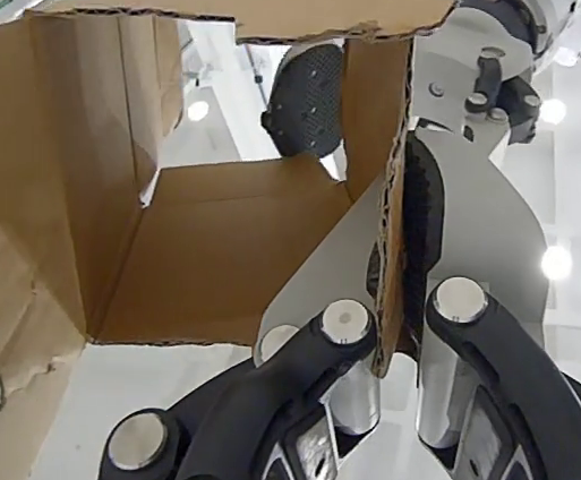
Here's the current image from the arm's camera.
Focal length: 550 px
As for the spot at (382, 288) and the spot at (466, 77), the farther away is the spot at (466, 77).
The depth of the spot at (483, 111) is 9 inches.
Measured from the camera, the spot at (445, 403) is 3 inches away.
